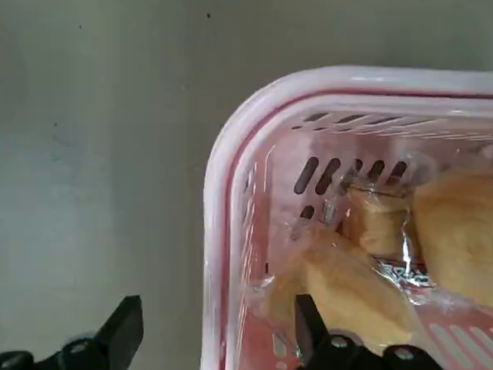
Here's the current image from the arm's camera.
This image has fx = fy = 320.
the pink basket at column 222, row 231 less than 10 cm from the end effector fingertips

yep

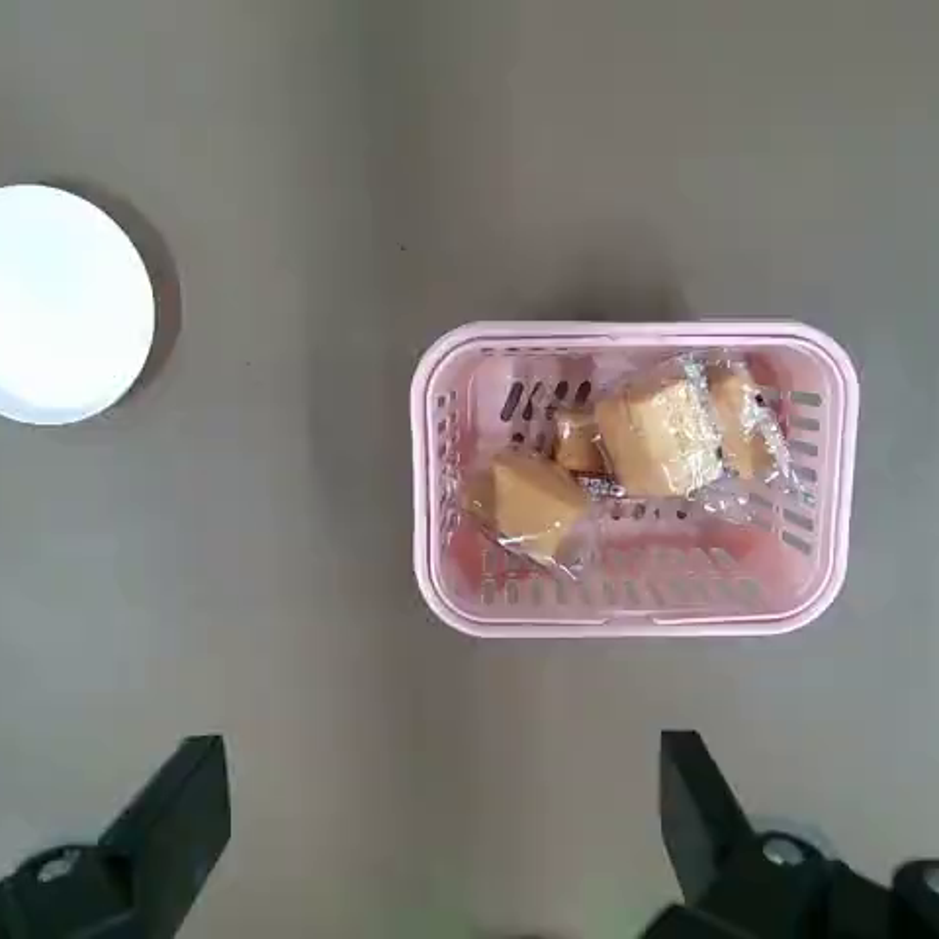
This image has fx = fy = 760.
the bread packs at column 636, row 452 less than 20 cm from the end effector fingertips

nope

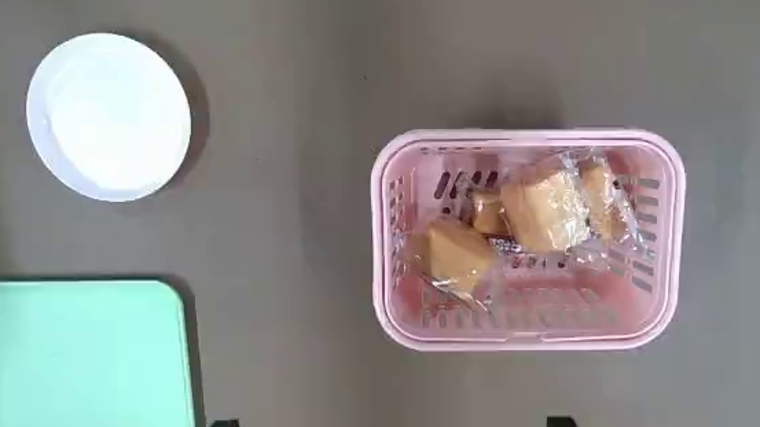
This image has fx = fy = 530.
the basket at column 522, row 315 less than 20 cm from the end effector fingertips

nope

